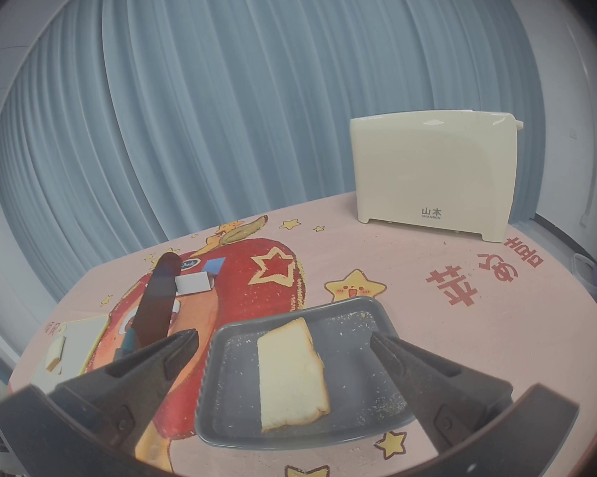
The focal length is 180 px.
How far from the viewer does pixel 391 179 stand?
0.761 feet

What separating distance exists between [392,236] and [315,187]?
713 millimetres

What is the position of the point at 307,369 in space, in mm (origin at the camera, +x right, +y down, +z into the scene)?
(8, 92, 112)

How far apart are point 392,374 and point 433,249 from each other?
0.19 metres

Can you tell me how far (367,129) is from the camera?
0.21 metres

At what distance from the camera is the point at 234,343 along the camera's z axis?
15.3 cm

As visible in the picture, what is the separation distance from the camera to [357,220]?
312 mm

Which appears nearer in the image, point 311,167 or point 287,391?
point 287,391

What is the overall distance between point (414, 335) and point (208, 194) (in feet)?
3.38

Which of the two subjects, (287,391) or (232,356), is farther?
(232,356)

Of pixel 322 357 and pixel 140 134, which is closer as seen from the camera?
pixel 322 357

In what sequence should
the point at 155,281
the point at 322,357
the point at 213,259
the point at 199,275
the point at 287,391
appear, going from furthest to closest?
the point at 213,259
the point at 199,275
the point at 155,281
the point at 322,357
the point at 287,391

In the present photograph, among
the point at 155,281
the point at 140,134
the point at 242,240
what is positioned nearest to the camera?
the point at 155,281

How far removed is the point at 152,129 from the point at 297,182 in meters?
0.80

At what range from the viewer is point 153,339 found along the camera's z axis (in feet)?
0.45

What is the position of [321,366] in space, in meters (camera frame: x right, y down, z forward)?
(0.017, 0.090, 0.113)

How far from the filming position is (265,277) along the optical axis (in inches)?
9.29

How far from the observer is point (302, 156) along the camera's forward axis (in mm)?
833

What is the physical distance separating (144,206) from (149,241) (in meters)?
0.26

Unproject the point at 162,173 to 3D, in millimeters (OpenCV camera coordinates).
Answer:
(-732, -363, 811)

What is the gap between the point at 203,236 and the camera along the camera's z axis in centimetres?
41.5

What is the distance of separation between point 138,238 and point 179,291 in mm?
1129

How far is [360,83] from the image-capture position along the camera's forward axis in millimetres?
686
